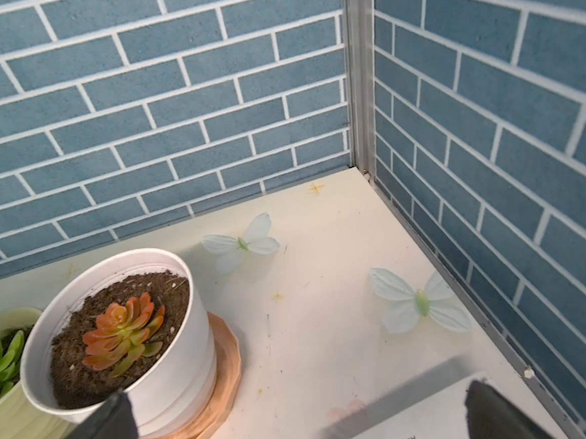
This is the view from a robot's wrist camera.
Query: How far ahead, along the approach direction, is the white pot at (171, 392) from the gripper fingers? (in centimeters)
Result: 10.5 cm
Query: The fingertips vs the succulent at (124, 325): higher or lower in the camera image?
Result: lower
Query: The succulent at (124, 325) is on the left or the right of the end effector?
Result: left
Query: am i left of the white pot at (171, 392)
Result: no
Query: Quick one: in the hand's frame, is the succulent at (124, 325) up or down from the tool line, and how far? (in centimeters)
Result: down 10.9 cm
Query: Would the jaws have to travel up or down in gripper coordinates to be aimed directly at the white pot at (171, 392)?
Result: down
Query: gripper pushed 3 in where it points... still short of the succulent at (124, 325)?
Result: yes
